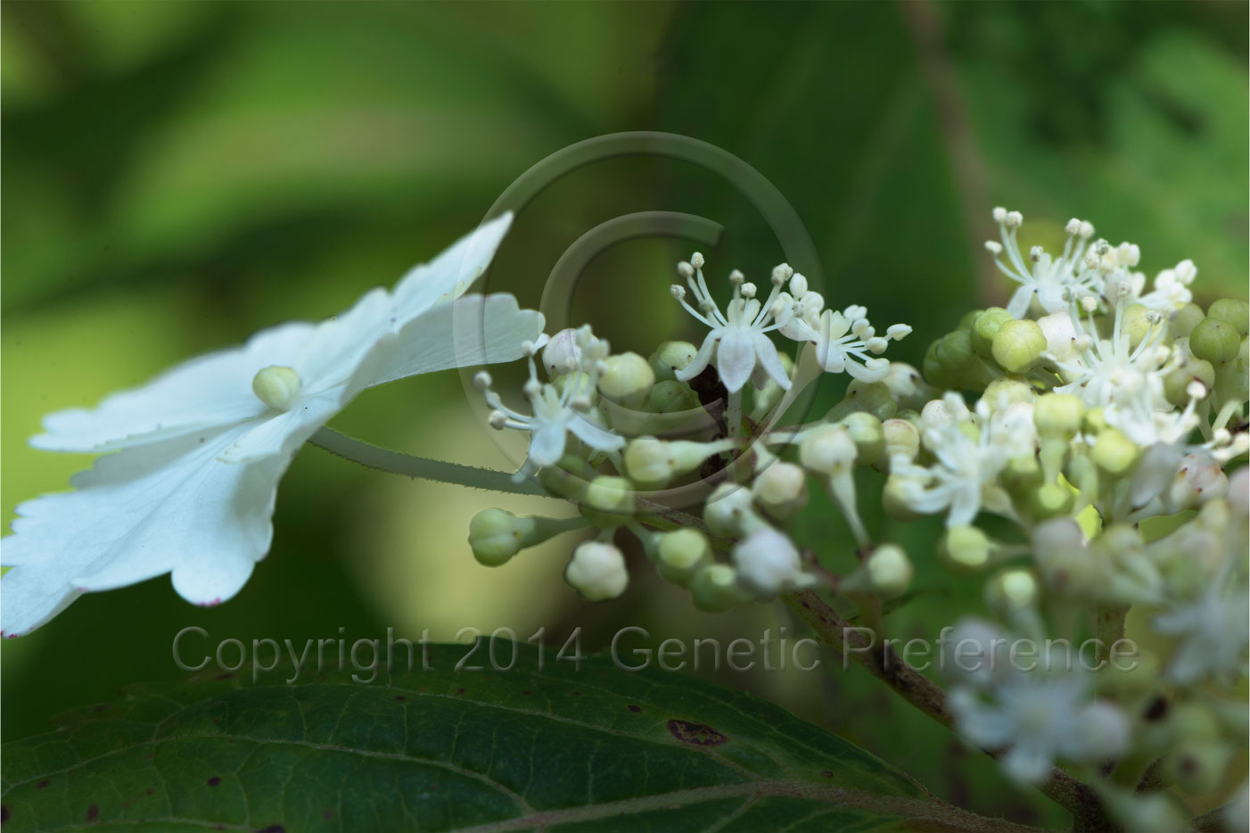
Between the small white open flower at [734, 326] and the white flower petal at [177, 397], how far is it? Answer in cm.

2.7

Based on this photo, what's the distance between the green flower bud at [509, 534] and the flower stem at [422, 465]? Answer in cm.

0.7

